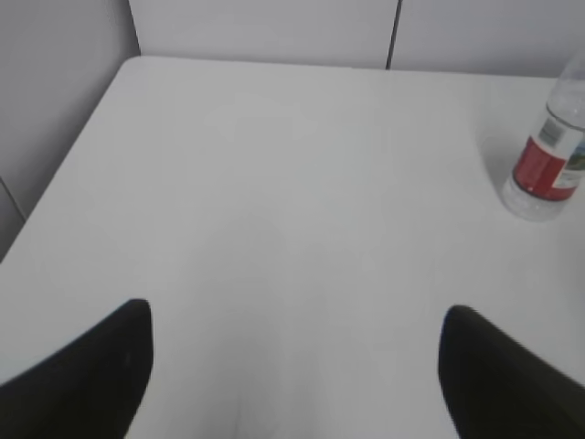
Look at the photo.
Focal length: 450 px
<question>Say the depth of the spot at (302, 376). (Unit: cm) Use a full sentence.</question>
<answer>Relative to the camera, the spot at (302, 376) sits at a depth of 33.3cm.</answer>
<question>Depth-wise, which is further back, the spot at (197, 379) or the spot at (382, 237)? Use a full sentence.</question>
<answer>Of the spot at (197, 379) and the spot at (382, 237), the one sitting further away is the spot at (382, 237).</answer>
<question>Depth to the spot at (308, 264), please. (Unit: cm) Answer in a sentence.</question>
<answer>The camera's distance to the spot at (308, 264) comes out to 41.1cm.</answer>
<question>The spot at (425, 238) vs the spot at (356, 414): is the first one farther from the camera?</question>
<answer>yes</answer>
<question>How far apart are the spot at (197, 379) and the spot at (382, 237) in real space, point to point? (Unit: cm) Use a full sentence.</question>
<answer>The Euclidean distance from the spot at (197, 379) to the spot at (382, 237) measures 21.4cm.</answer>
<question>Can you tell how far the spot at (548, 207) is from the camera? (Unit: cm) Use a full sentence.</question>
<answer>The estimated depth of the spot at (548, 207) from the camera is 44.1cm.</answer>
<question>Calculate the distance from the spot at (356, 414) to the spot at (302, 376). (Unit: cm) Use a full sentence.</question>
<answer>The distance from the spot at (356, 414) to the spot at (302, 376) is 4.6cm.</answer>
